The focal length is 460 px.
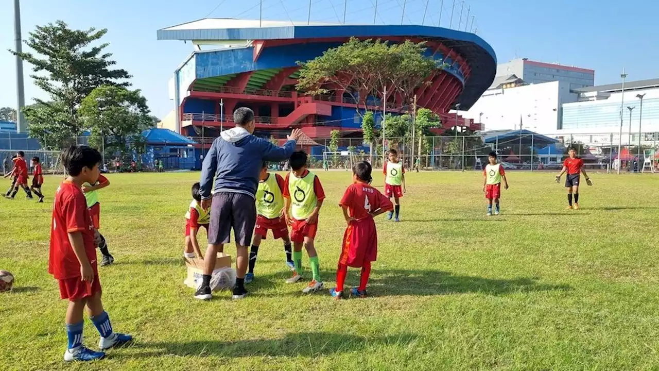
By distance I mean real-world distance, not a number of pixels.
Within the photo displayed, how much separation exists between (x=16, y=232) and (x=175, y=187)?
12.6 metres

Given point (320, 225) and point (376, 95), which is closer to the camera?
point (320, 225)

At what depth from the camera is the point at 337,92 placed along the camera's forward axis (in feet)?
204

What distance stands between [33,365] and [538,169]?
41778 millimetres

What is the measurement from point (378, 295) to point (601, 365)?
224 centimetres

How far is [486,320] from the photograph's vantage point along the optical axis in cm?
420

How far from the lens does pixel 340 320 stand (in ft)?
14.0

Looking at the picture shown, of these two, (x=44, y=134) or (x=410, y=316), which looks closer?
(x=410, y=316)

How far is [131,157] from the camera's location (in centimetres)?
4653

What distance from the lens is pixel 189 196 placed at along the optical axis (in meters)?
17.0

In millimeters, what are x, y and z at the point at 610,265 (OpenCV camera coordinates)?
(3815, 1086, 6270)

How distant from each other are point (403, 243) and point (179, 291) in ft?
13.3

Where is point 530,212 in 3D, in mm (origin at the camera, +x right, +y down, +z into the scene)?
(5256, 693, 12086)

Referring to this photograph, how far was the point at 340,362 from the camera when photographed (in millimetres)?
3406

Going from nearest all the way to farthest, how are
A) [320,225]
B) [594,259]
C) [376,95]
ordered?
[594,259] → [320,225] → [376,95]

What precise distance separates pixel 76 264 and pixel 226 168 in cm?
171

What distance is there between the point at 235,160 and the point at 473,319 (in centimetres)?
275

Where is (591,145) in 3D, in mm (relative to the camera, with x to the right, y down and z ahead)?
(25212, -3835, 44438)

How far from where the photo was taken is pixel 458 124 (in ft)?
247

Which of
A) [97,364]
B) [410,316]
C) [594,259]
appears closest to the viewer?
[97,364]

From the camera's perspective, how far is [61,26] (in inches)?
1772

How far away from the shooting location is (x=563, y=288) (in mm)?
5207

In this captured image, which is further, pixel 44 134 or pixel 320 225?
pixel 44 134
